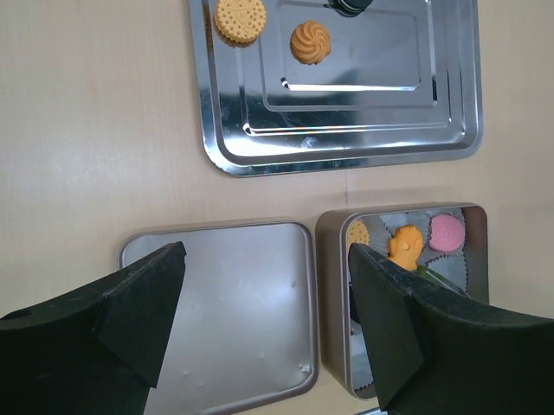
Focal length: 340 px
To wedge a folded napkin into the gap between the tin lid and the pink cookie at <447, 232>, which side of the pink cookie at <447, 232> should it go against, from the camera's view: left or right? Left
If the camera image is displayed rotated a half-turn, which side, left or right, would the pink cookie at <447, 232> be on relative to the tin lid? Left
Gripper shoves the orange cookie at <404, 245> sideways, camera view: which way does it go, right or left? Right
